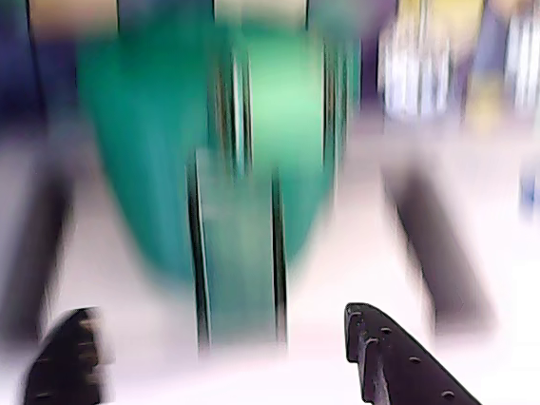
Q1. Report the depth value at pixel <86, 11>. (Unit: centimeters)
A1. Depth: 36.8 cm.

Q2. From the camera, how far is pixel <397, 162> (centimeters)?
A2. Roughly 41.2 cm from the viewpoint.

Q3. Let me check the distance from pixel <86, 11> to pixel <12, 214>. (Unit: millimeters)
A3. 129 mm

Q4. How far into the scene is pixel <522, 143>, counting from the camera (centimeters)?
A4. It's roughly 42.7 cm from the lens.

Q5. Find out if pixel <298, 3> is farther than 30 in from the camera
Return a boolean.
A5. false

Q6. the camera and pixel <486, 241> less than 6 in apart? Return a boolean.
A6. false

